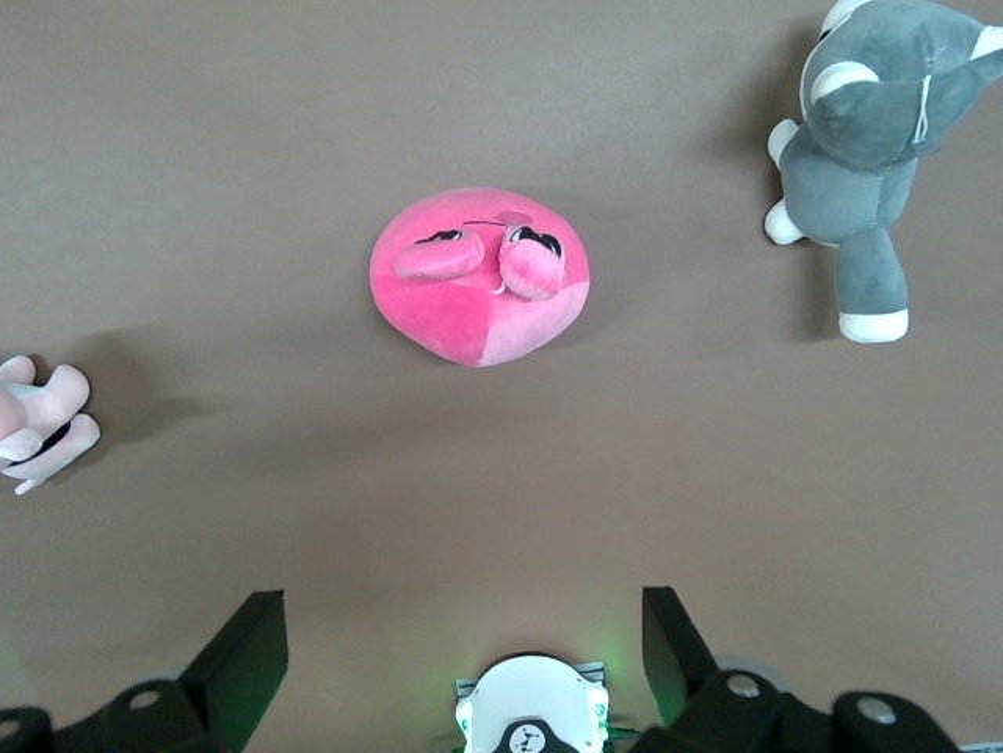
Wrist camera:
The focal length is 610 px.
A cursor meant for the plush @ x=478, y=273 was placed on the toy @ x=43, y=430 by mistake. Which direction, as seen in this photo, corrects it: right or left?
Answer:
right
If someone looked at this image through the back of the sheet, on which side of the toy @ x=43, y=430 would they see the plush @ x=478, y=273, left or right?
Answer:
left
